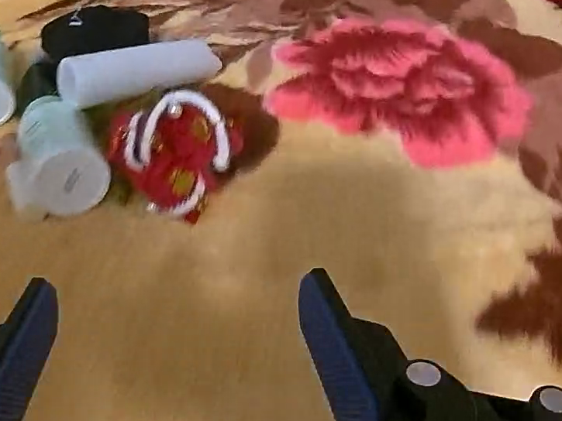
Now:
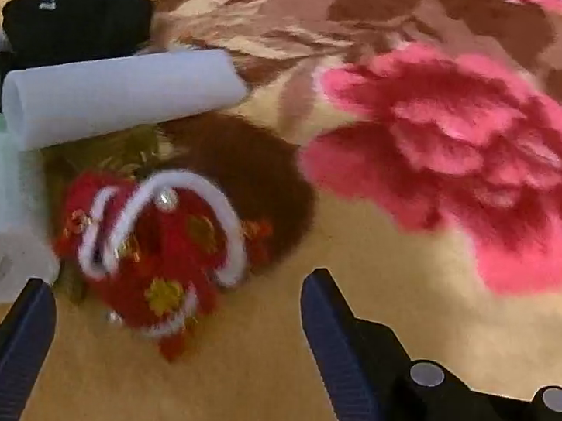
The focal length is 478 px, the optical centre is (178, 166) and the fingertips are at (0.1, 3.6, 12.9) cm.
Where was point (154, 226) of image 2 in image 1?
[169, 129]
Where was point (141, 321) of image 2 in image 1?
[168, 204]
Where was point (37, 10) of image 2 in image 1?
[68, 27]
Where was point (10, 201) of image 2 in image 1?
[74, 135]
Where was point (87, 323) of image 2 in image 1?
[131, 216]
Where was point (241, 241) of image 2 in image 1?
[226, 134]
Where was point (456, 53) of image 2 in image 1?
[382, 20]
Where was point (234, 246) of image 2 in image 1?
[221, 137]
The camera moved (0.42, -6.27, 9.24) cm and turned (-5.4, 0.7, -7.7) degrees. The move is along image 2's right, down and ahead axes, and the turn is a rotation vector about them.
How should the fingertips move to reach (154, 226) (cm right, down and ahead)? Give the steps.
Same point in image 1: (169, 129)
Lens distortion: small
Corrected for the turn = (169, 129) rotated by (5.4, -0.7, 7.7) degrees = (171, 82)
Parallax in y = 82 − 226 = -144 px
Pixels from centre = 82 − 166 = -84 px
Depth = (focal length × move down − pixels from centre × move ahead) ÷ parallax = (478 × (-6.27) − (-84) × 9.24) ÷ (-144) = (-2997.06 − (-776.16)) ÷ (-144) = -2220.9 ÷ (-144) = 15.4 cm
Right of the camera = (x − centre x) × depth ÷ focal length = (154 − 178) × 15.4 ÷ 478 = -0.8 cm
Down from the camera = (y − centre y) × depth ÷ focal length = (226 − 166) × 15.4 ÷ 478 = 1.9 cm
Offset = (right, down, depth) − fingertips = (-0.8, 1.9, 15.4) − (0.1, 3.6, 12.9) = (-0.9, -1.7, 2.5) cm
If I closed now, would that point be between the fingertips? no
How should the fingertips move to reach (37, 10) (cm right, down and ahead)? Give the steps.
Same point in image 1: (68, 27)
Lens distortion: significant, but it mostly cancels in the depth
Corrected for the turn = (68, 27) rotated by (5.4, -0.7, 7.7) degrees = (81, -38)
Parallax in y = -38 − 10 = -48 px
Pixels from centre = -38 − 166 = -204 px
Depth = (focal length × move down − pixels from centre × move ahead) ÷ parallax = (478 × (-6.27) − (-204) × 9.24) ÷ (-48) = (-2997.06 − (-1884.96)) ÷ (-48) = -1112.1 ÷ (-48) = 23.2 cm
Right of the camera ≈ -7.4 cm
Down from the camera ≈ -8.2 cm
Offset = (right, down, depth) − fingertips = (-7.4, -8.2, 23.2) − (0.1, 3.6, 12.9) = (-7.5, -11.8, 10.3) cm
If I closed now, would that point be between the fingertips? no
